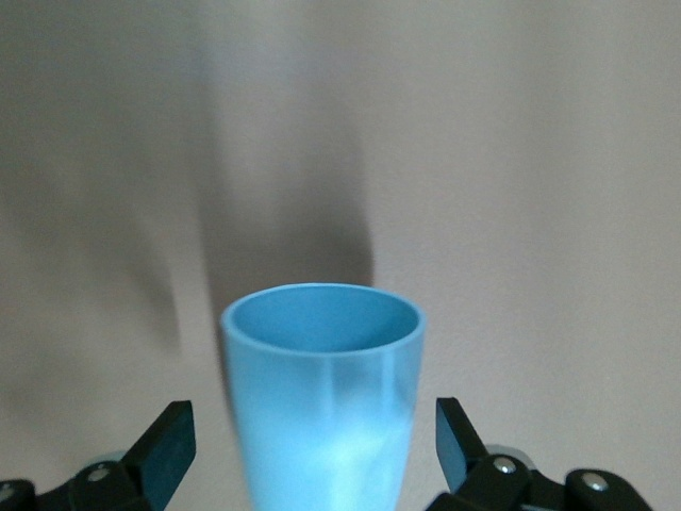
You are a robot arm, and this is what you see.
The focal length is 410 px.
- Check whether the distance from the camera to the surface at <577, 113> is below 30 cm.
A) No
B) Yes
- B
- What is the Euclidean distance between the surface at <73, 375> and the surface at <448, 462>?
A) 9.4 cm
B) 16.2 cm
- B
- Report the depth difference of the surface at <549, 157> with respect to the surface at <32, 176>.
A) 8.0 cm
B) 3.9 cm
- B
- What depth would a depth sensor at the camera report for the surface at <329, 489>?
A) 14.3 cm
B) 68.4 cm
C) 31.3 cm
- A
- How far does the camera sit from the surface at <358, 435>?
A) 31.1 cm
B) 14.2 cm
C) 21.0 cm
- B
- Depth estimate for the surface at <448, 462>, please.
A) 13.2 cm
B) 6.3 cm
- A
